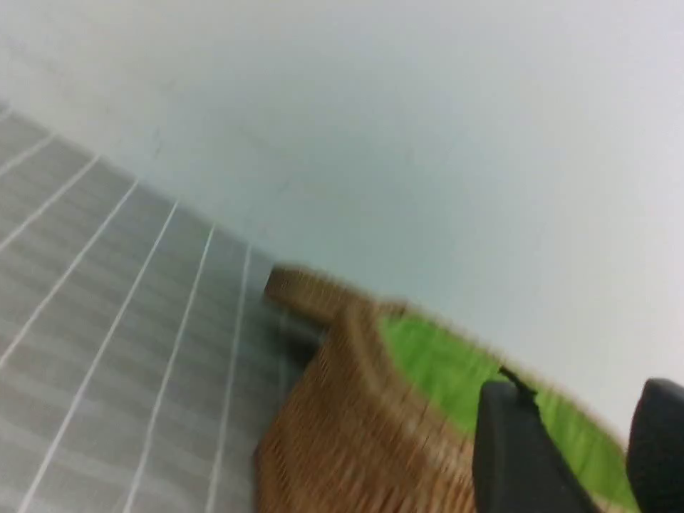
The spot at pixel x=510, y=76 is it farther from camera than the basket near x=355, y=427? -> yes
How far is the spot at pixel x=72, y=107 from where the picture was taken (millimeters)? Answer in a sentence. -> The spot at pixel x=72, y=107 sits 654 millimeters from the camera.
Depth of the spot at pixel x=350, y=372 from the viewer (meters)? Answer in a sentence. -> The spot at pixel x=350, y=372 is at a depth of 0.354 meters.
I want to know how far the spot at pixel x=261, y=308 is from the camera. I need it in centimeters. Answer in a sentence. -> Relative to the camera, the spot at pixel x=261, y=308 sits at a depth of 62.8 centimeters.
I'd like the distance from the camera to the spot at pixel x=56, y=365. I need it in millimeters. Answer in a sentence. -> The camera is separated from the spot at pixel x=56, y=365 by 389 millimeters.
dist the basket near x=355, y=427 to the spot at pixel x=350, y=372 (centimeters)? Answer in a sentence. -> A straight line from the basket near x=355, y=427 to the spot at pixel x=350, y=372 would be 2.9 centimeters long.
